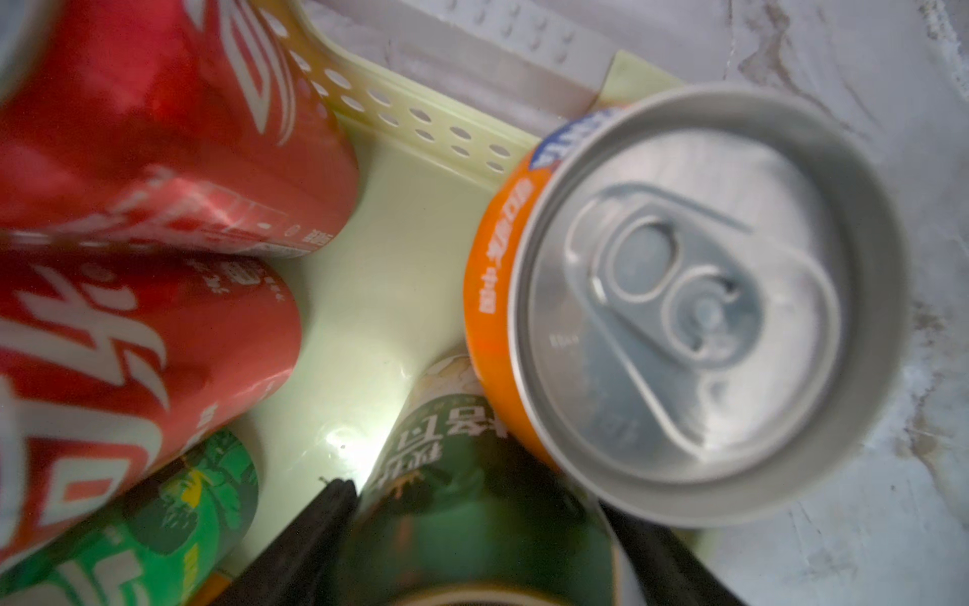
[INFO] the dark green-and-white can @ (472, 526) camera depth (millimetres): 57
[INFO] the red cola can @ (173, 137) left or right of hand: left
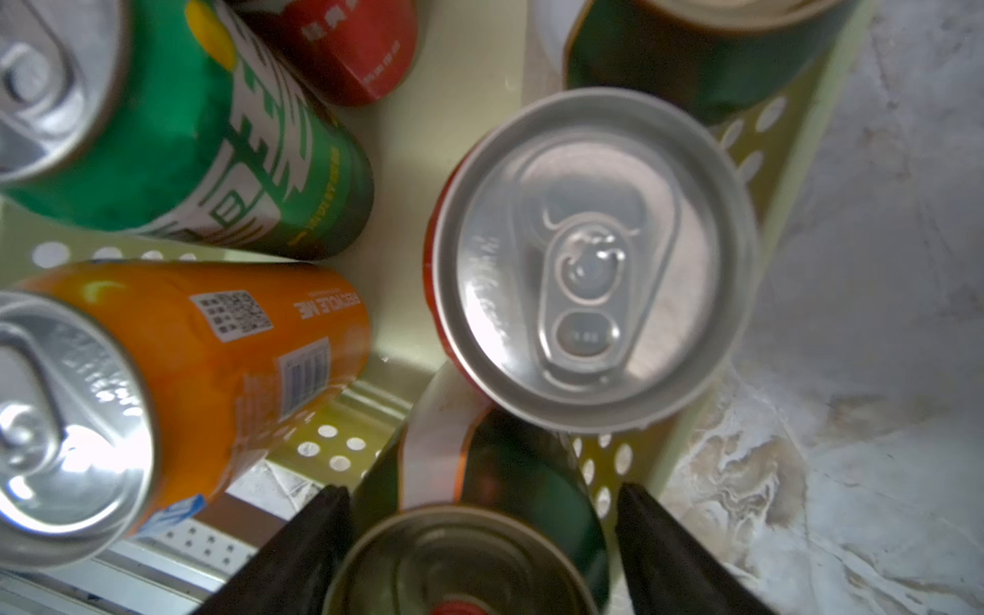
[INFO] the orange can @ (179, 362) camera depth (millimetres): 74
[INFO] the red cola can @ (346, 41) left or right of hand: left
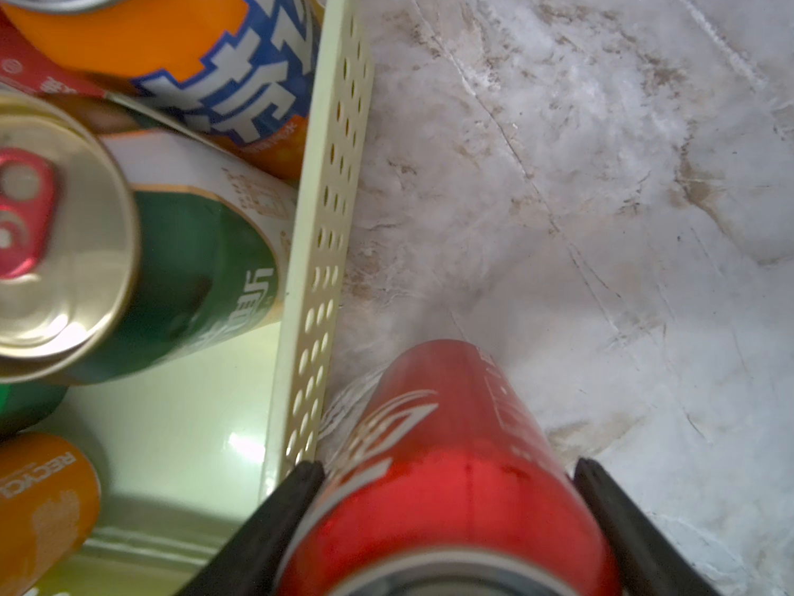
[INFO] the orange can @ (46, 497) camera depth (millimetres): 157
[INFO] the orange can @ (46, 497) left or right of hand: left
